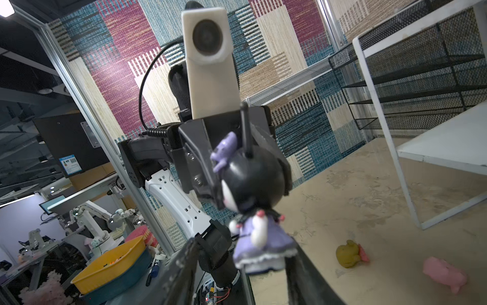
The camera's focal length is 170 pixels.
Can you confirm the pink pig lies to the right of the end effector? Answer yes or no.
Yes
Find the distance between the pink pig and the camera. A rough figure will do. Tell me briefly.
About 236 mm from the camera.
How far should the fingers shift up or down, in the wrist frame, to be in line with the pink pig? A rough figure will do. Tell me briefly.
Shift 161 mm down to line up.
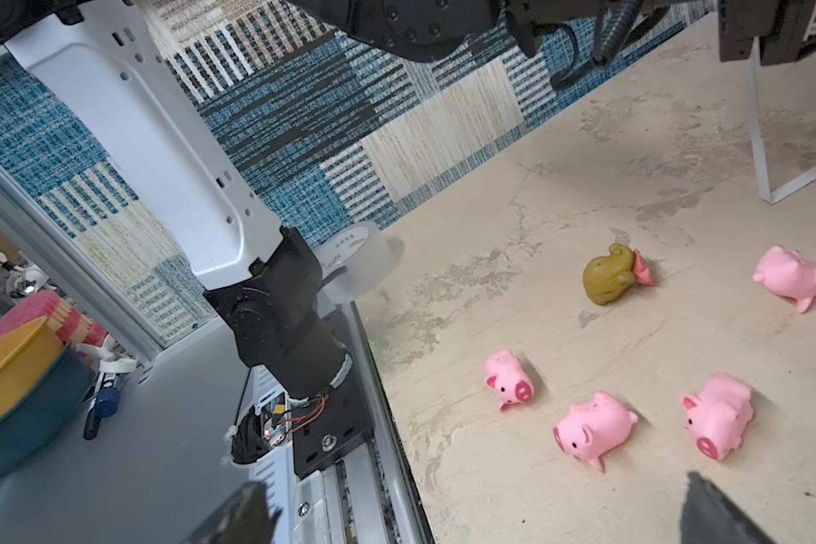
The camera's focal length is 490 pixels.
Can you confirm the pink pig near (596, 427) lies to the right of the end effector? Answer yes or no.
Yes
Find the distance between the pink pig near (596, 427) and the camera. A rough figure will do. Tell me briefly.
About 293 mm from the camera.
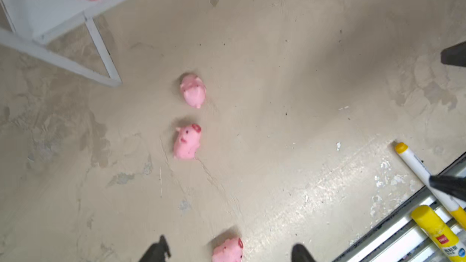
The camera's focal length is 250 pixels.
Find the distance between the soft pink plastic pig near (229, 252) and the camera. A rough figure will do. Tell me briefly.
About 315 mm from the camera.
